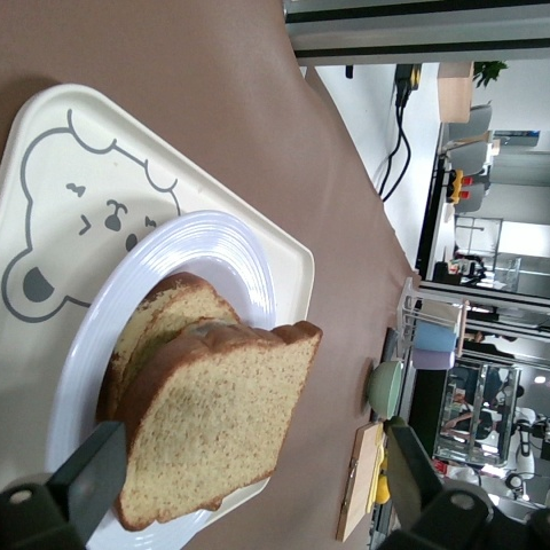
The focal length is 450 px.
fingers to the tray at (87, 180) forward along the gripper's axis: 7 centimeters
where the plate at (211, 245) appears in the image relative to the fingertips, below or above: Above
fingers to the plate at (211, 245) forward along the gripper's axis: 13 centimeters
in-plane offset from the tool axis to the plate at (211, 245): Left: 4 centimeters, up: 7 centimeters
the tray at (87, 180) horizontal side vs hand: Left
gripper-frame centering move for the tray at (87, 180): Left: 9 centimeters, up: 11 centimeters
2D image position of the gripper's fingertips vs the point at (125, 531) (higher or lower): Higher
